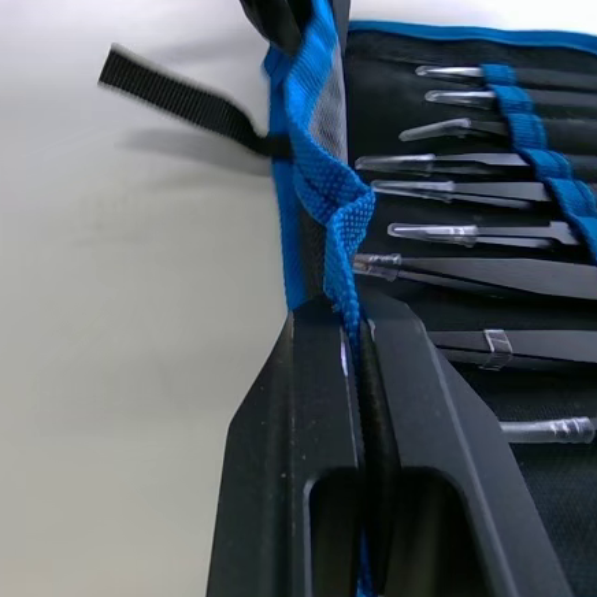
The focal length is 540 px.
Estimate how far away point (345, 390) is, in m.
0.066
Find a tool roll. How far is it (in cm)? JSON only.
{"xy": [522, 185], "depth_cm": 17.8}
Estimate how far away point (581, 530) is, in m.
0.111
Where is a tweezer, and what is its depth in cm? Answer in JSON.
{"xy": [549, 236], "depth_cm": 16.3}
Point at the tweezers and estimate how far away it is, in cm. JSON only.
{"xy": [497, 277], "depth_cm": 14.9}
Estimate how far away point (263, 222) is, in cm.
16.7
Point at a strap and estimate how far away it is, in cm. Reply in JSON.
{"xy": [129, 74], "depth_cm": 19.6}
